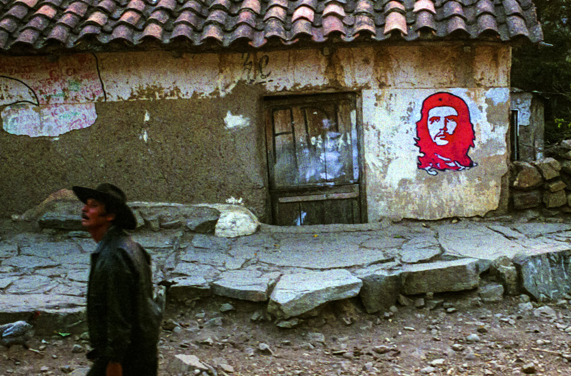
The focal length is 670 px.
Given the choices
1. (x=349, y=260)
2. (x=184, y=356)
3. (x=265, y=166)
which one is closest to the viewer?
(x=184, y=356)

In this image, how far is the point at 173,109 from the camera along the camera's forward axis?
7.35 meters

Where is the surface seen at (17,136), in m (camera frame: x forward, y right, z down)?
(7.54, -2.84, -0.56)

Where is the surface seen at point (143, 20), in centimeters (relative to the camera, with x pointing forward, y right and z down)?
(718, -146, -174)

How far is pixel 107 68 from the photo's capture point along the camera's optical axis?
24.2ft

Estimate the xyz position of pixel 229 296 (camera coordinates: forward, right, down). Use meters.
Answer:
(5.75, -0.46, 0.91)

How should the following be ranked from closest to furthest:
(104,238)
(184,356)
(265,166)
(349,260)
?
(104,238), (184,356), (349,260), (265,166)

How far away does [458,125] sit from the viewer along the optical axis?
7090mm

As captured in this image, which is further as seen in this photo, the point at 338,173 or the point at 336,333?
the point at 338,173

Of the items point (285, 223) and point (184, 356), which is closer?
point (184, 356)

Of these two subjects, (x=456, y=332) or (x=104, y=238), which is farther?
(x=456, y=332)

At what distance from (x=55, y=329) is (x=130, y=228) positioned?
233 cm

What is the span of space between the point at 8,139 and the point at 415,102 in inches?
173

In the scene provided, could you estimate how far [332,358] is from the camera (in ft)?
17.0

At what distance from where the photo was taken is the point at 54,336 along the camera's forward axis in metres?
5.44

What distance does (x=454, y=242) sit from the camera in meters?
6.50

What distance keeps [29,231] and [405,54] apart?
173 inches

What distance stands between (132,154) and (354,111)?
8.01 feet

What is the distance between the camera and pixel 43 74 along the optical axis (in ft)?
24.4

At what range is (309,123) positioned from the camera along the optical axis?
24.3ft

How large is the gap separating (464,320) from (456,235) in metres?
1.27

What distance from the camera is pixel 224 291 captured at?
5.76m

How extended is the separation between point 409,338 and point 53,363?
8.91ft
